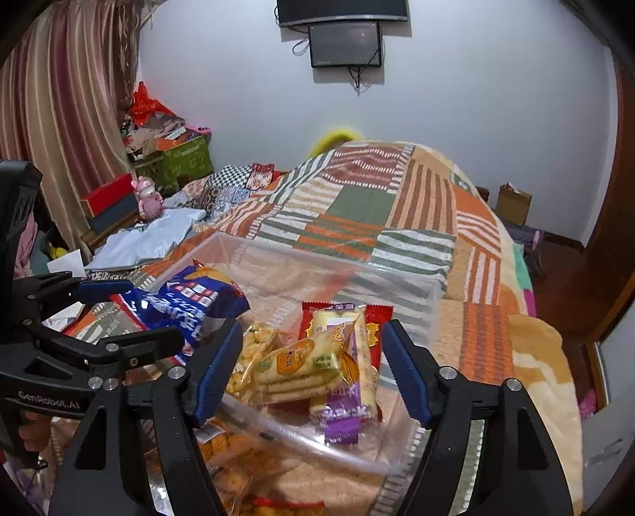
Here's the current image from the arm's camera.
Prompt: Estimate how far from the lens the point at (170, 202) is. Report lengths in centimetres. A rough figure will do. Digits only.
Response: 94

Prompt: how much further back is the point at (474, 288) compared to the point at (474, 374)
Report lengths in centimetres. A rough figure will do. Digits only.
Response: 12

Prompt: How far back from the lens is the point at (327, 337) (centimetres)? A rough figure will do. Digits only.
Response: 16

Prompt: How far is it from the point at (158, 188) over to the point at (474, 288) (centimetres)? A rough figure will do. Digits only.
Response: 174

